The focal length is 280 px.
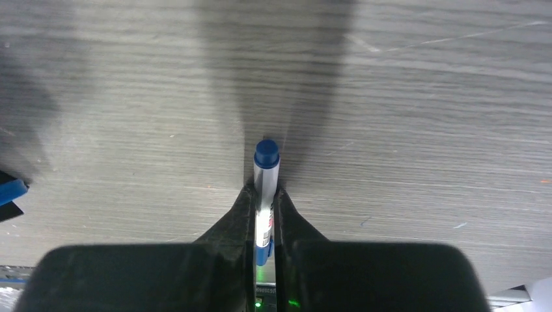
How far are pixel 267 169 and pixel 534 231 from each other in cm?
18.7

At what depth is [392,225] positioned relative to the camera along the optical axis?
0.181 m

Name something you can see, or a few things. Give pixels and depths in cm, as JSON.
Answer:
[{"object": "marker", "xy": [265, 185], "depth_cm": 12.6}]

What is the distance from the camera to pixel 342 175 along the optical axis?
5.35 inches

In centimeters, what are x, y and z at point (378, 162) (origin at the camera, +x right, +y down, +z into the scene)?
(4.7, 0.1, 12.5)

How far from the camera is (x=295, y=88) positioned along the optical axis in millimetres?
94

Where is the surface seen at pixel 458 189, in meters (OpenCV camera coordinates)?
(0.095, 0.015, 0.142)

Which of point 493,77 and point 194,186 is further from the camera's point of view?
point 194,186

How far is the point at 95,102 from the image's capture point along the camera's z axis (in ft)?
0.337

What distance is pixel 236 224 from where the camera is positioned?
0.304 ft

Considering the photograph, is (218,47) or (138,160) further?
(138,160)

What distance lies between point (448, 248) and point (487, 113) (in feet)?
0.293

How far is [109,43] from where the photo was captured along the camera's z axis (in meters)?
0.083

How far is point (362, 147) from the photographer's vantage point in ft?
0.387

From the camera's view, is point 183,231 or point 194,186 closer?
point 194,186

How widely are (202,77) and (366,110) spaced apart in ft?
0.191

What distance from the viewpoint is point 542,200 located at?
148mm

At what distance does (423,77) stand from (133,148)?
0.117 metres
